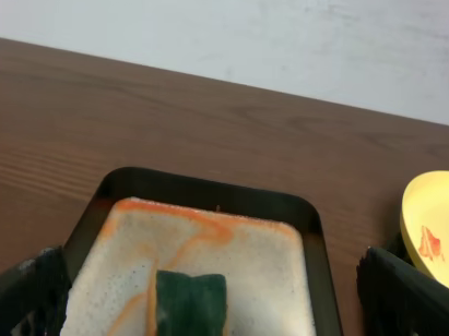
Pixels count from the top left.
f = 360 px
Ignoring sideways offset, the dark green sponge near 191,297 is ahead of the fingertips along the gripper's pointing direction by 92 mm.
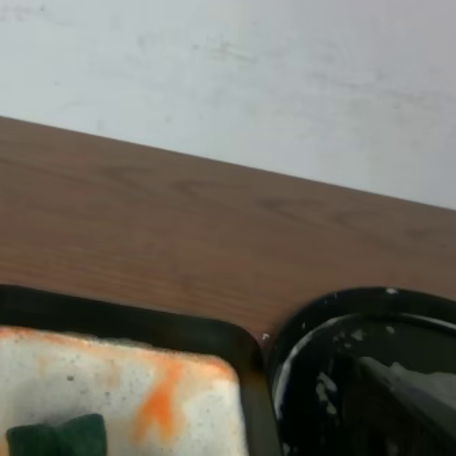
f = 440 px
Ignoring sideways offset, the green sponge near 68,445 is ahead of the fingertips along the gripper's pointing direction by 74 mm.
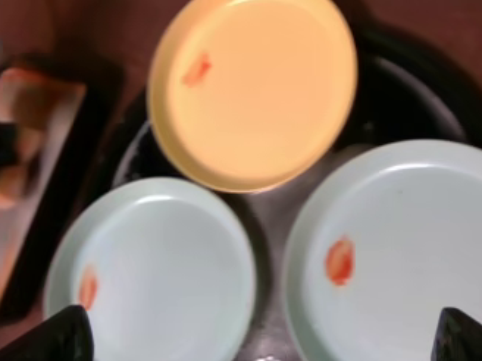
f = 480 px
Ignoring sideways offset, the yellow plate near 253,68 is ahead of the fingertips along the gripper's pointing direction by 337 mm.
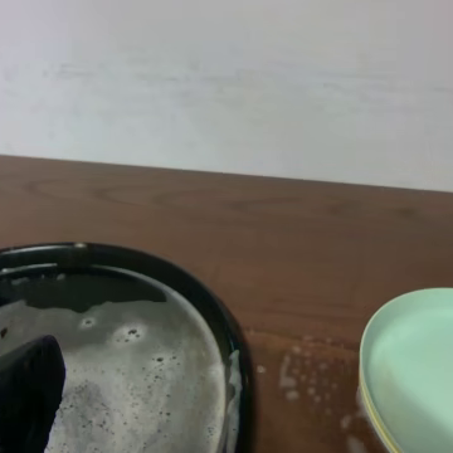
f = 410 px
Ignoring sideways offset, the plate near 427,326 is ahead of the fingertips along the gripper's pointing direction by 199 mm.
